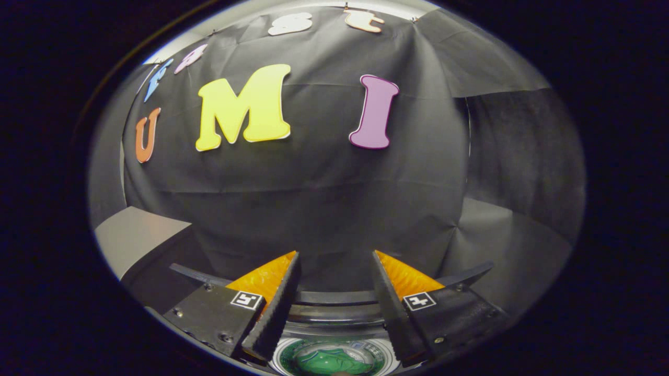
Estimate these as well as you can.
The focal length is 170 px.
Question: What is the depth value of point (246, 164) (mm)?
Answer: 470mm.

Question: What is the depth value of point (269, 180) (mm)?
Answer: 494mm.

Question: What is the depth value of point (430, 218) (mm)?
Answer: 514mm.

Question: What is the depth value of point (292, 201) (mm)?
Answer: 520mm.

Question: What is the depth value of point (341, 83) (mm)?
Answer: 425mm.

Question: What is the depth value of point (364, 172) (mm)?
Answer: 520mm.

